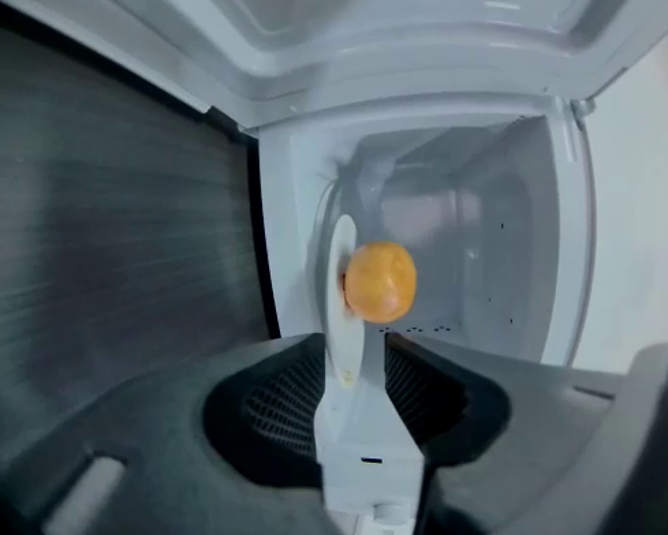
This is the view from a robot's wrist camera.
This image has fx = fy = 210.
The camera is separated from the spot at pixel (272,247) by 144mm.
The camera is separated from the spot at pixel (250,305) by 157mm.
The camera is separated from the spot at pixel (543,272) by 128mm.
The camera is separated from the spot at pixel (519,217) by 149mm.
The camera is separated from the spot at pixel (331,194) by 197mm.
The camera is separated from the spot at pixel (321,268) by 166mm.
